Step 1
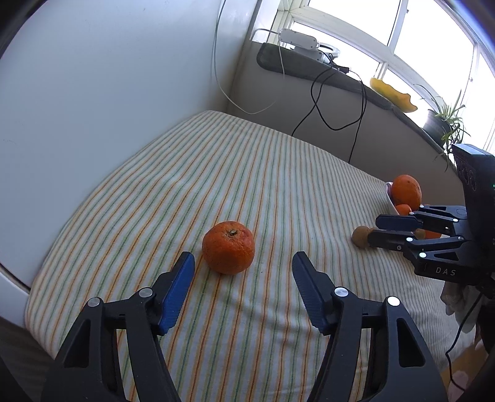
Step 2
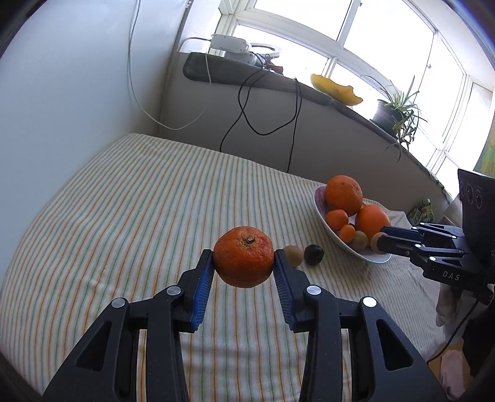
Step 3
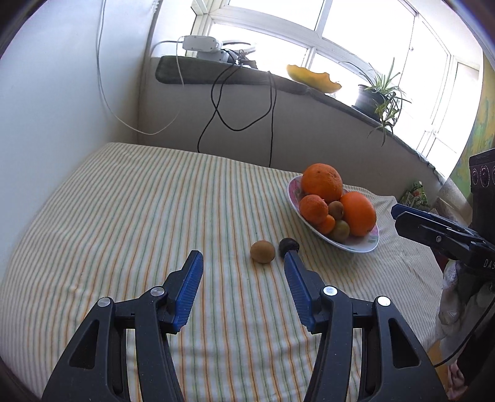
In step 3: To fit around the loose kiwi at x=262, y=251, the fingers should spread 2.8 cm.
